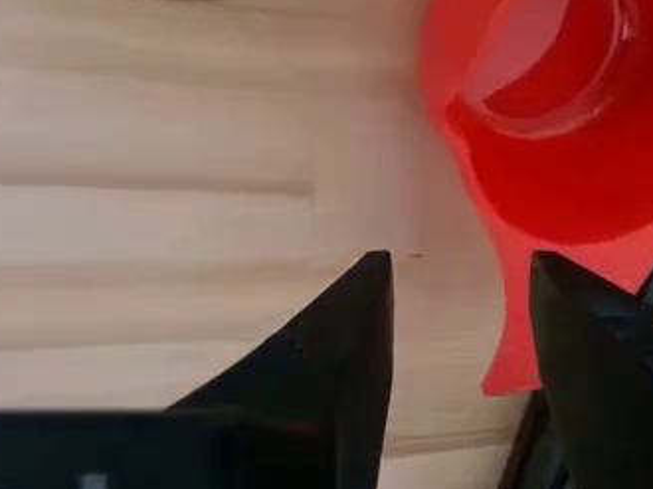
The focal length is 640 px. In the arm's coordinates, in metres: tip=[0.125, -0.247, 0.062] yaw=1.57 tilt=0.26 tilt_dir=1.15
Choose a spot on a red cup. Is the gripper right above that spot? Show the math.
Red cup: pixel (604, 34)
Spot straight below the gripper: (385, 117)
Error right in the picture ≈ 0.060 m
Error up in the picture ≈ 0.019 m
Picture right, in the arm's axes = (cos(yaw), sin(yaw)) = (cos(1.57), sin(1.57)) = (0.001, 1.000)
Picture up, in the arm's axes = (-sin(yaw), cos(yaw)) = (-1.000, 0.001)
Move = error right × picture right + error up × picture up = 0.060 × (0.001, 1.000) + 0.019 × (-1.000, 0.001) = (-0.019, 0.060) m
Target = tip + move = (0.125, -0.247) + (-0.019, 0.060) = (0.106, -0.187) m
Distance to move = √((-0.019)² + 0.060²) = 0.063 m
Lined up (within 0.02 m)? 0.063 ≥ 0.02, so no
